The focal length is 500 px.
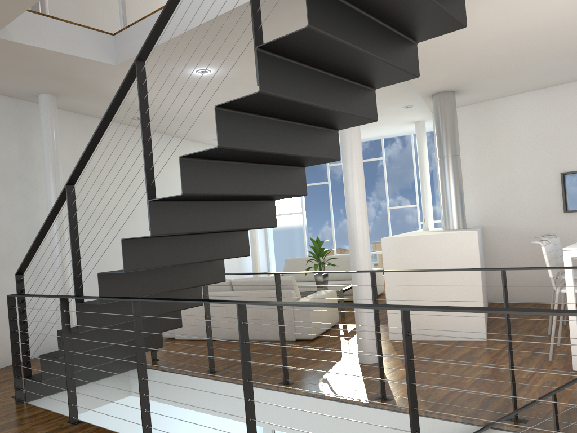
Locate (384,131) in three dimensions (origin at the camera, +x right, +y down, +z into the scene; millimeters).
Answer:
(1506, -1543, 7874)

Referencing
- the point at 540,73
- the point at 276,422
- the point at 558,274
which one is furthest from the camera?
the point at 540,73

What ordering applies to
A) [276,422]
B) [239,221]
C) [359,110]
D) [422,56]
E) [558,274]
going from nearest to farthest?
[359,110] → [239,221] → [276,422] → [558,274] → [422,56]

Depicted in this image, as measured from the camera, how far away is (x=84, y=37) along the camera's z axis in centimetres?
380

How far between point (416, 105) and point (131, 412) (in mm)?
4982

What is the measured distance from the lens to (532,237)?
5.24 m

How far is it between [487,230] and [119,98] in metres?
4.35

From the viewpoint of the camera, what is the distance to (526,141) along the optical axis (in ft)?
17.2

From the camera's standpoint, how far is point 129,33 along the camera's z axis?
3.87 meters

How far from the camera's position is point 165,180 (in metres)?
6.65

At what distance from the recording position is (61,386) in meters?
3.43

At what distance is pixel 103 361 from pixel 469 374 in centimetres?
240

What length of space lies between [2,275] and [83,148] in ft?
5.38

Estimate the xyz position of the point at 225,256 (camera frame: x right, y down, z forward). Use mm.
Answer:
(-384, 161, 3026)

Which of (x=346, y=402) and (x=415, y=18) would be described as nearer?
(x=415, y=18)

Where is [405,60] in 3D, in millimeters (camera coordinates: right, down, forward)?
(547, -786, 2325)

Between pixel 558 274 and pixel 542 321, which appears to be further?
pixel 542 321

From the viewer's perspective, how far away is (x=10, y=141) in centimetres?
455

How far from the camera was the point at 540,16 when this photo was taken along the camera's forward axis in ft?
10.5

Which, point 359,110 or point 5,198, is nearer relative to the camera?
point 359,110

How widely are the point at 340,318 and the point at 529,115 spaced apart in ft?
9.49

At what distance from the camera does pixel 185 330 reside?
4.82 meters

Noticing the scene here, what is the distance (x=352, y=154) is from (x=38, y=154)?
10.4 ft
